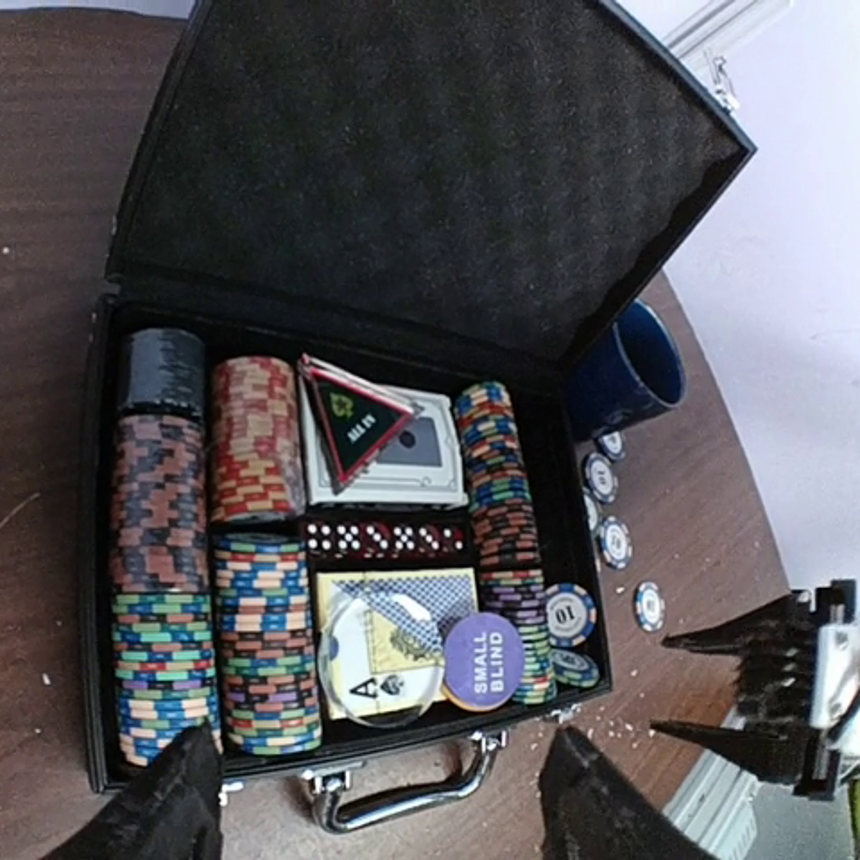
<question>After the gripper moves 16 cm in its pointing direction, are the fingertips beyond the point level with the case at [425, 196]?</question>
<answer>no</answer>
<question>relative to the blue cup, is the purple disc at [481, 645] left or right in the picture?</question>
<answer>left</answer>
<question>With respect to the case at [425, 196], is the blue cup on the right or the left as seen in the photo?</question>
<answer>right</answer>
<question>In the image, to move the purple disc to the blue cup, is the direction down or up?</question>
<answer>up</answer>
